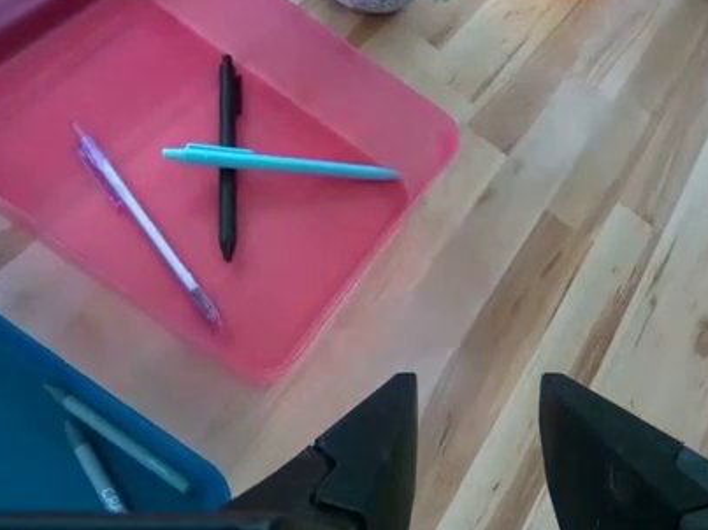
(1) Could you estimate how far the black pen located at <231, 79> is from the fingertips of the gripper? [cm] Leave out the unit.
Solution: 33.6
(2) In gripper-forward terms, how far away is the light-blue stick located at <218, 157> from the tips? [cm] Leave out the unit.
Solution: 24.5
(3) Must the end effector translate rightward to align with the light-blue stick located at <218, 157>? Write 1 for yes and 0 for no.
Solution: 0
(4) Tell me whether the light-blue stick located at <218, 157> is above or below the gripper axis in the wrist view, and how far. [cm]
Solution: up 2.3
